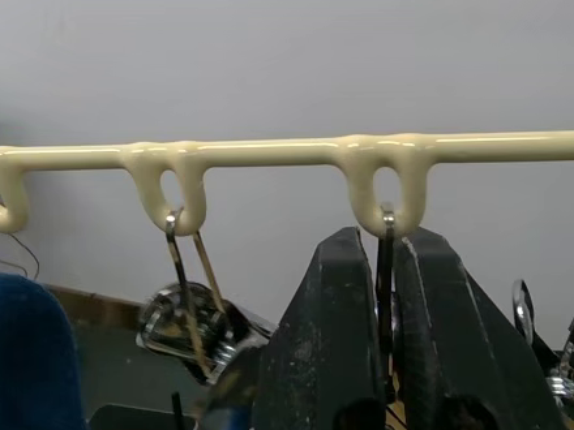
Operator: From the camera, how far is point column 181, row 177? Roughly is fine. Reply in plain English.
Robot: About 11 cm.
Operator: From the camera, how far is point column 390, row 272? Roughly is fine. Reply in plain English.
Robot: About 9 cm.
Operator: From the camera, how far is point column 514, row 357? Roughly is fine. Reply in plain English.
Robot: About 6 cm.
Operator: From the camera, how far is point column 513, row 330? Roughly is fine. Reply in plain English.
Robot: About 7 cm.
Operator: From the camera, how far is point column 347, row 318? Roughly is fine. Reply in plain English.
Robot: About 7 cm.
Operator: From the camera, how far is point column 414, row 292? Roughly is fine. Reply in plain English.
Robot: About 8 cm.
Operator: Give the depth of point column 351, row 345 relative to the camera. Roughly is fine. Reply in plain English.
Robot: 7 cm from the camera.
